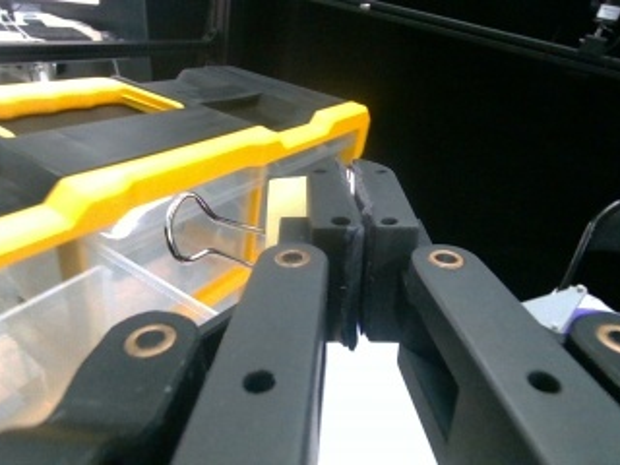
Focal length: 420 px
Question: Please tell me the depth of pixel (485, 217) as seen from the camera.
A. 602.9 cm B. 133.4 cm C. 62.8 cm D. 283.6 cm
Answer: B. 133.4 cm

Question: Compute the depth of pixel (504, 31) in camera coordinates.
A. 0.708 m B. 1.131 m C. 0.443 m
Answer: B. 1.131 m

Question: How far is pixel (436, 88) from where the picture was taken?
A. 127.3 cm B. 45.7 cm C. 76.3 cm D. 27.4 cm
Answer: A. 127.3 cm

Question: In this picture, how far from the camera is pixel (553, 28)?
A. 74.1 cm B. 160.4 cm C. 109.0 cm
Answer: C. 109.0 cm

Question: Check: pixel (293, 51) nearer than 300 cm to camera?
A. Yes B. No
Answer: A. Yes

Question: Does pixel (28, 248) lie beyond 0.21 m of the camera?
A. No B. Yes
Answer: A. No

